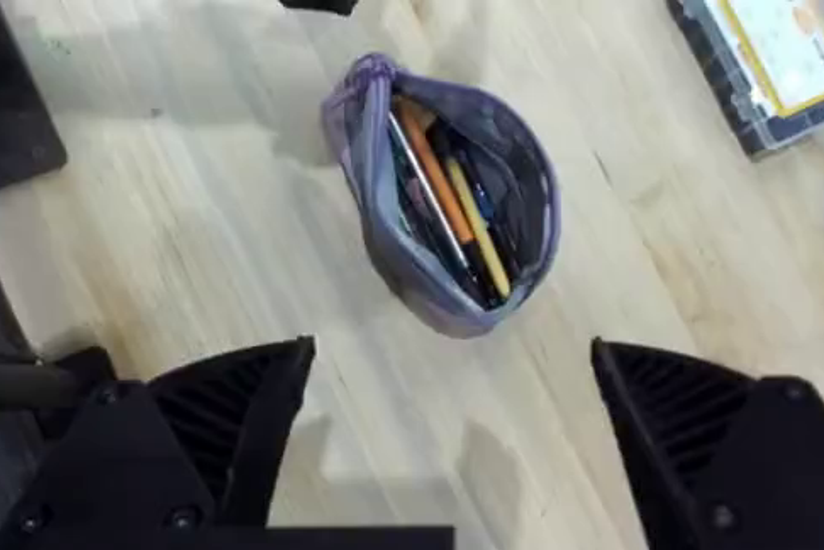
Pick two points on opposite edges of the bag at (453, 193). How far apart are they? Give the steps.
True size ≈ 17.7 cm
Edges: (411, 76), (500, 322)
Size in the image = √((500 − 411)² + (322 − 76)²) = 262 px
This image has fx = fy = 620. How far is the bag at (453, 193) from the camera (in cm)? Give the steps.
Depth = focal length × true size / size in the image = 620 × 17.7 / 262 = 41.9 cm
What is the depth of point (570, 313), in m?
0.501
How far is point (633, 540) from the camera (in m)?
0.481
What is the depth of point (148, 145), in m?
0.454
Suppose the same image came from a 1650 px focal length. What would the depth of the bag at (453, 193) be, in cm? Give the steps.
Depth = focal length × true size / size in the image = 1650 × 17.7 / 262 = 111.5 cm
